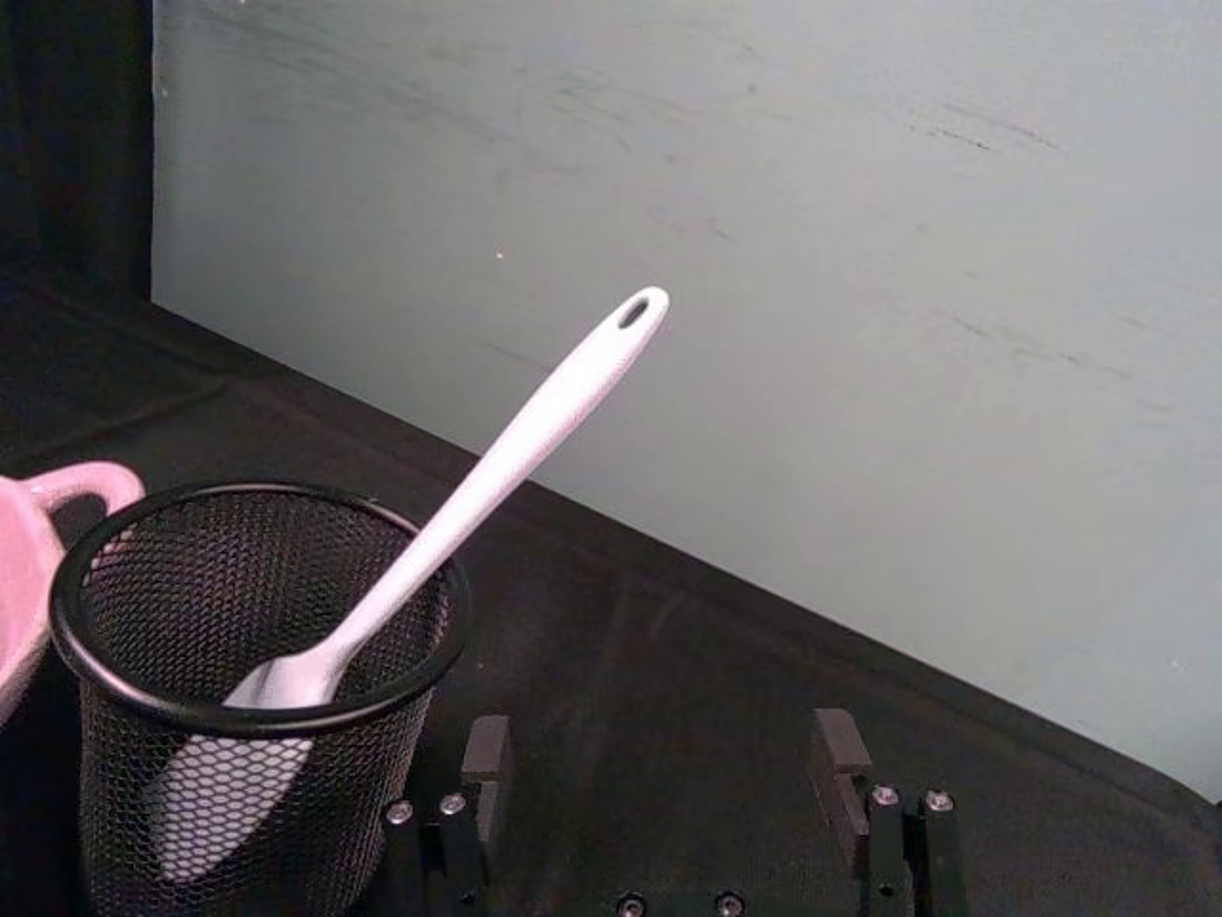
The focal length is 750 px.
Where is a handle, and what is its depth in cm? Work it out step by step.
Location: (579, 383)
Edge pixels: (328, 658), (663, 292)
Apparent span = sqrt((663 - 328)**2 + (658 - 292)**2) = 496 px
Physical span ~ 13.3 cm
Depth = focal length * physical span / apparent span = 750 * 13.3 / 496 = 20.1 cm
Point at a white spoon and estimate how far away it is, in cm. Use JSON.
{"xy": [214, 793], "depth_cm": 16.5}
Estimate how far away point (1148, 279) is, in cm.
57.3
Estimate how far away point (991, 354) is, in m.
0.625
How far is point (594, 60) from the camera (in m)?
0.639
